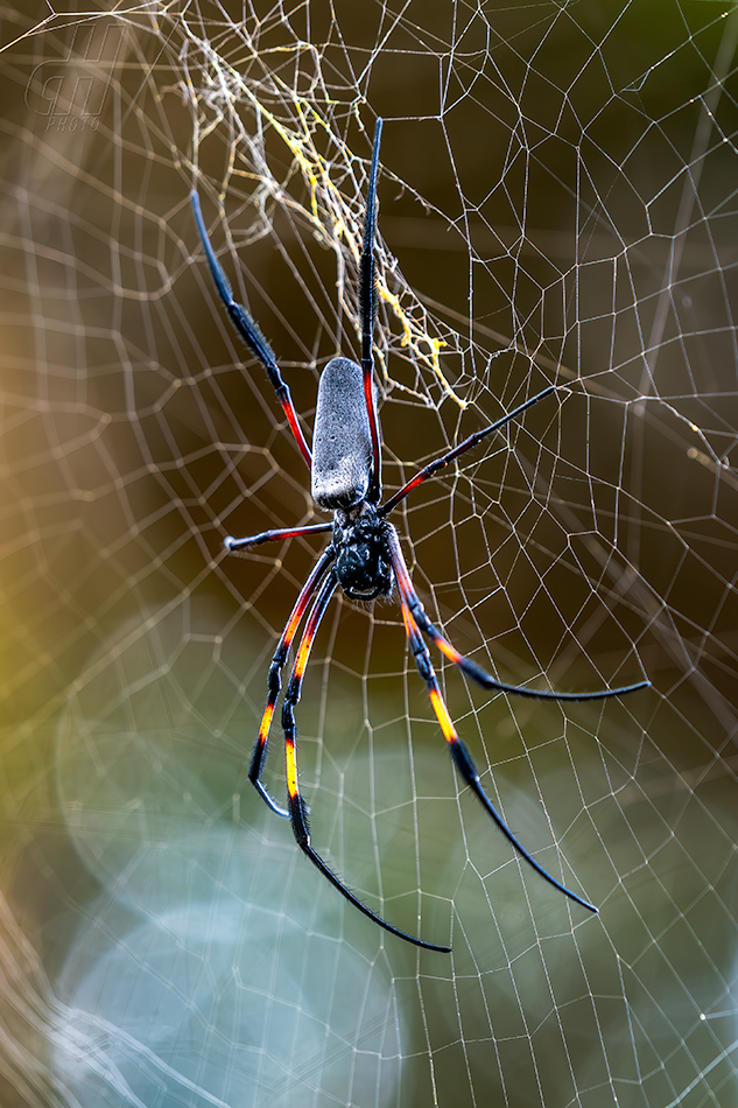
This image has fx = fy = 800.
1. The spot at pixel 665,34 closer than the spider?
No
2. Check whether the distance from the camera to the spot at pixel 712,232 exceeds 20 centimetres.
No
3. how far away is the spider seen at 360,551 from the spot at pixel 370,540
Tell me briefly.
About 0.2 centimetres.
4. Tell which is farther away: the spot at pixel 414,72 or the spot at pixel 370,540. Answer in a sentence.
The more distant is the spot at pixel 414,72.
5. how far between the spot at pixel 414,72 and the spot at pixel 665,34
Answer in a sentence.
I get 4.9 centimetres.
